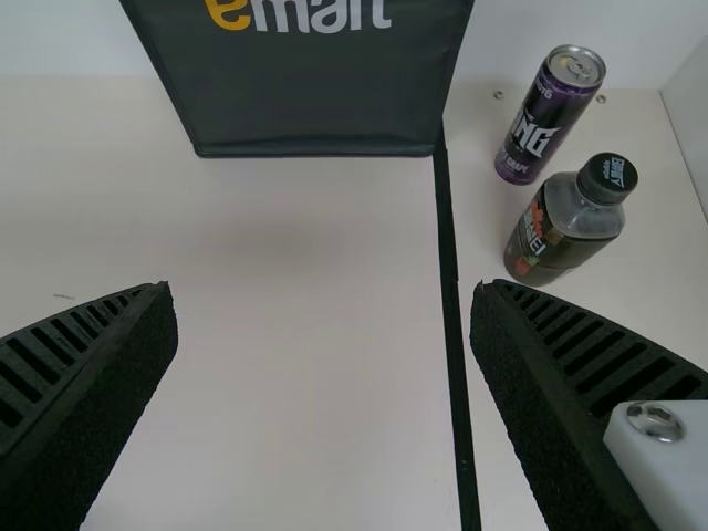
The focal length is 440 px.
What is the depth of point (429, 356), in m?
0.434
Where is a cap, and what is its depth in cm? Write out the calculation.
Position in the image: (608, 177)
Edges: (587, 198), (626, 159)
Size in pixels = sqrt((626 - 587)^2 + (198 - 159)^2) = 55 px
Real size: about 4.2 cm
Depth = focal length * real size / size in pixels = 440 * 4.2 / 55 = 33.6 cm
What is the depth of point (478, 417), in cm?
41.1
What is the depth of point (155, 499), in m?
0.376
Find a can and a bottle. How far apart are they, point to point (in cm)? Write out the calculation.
Can: pixel (571, 74), depth: about 39.3 cm
Bottle: pixel (573, 216), depth: about 35.5 cm
Difference in the image plane: about 13.5 cm
Depth difference = 39.3 - 35.5 = 3.8 cm
Straight-line distance = sqrt(difference in the image plane^2 + depth difference^2) = sqrt(13.5^2 + 3.8^2) = 14.0 cm
